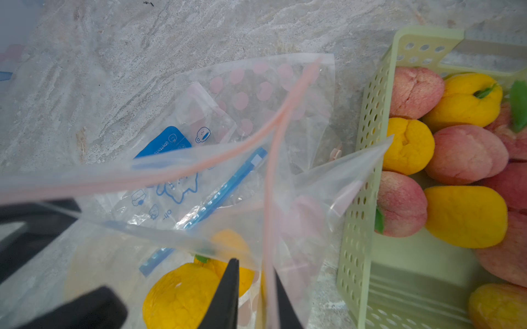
Lateral offset, tool tip to the pink zipper strip @ <268, 199>? Right by 2.1 centimetres
In gripper-forward terms, how far away is the pink zipper strip @ <268, 199> from the tips? 14.7 centimetres
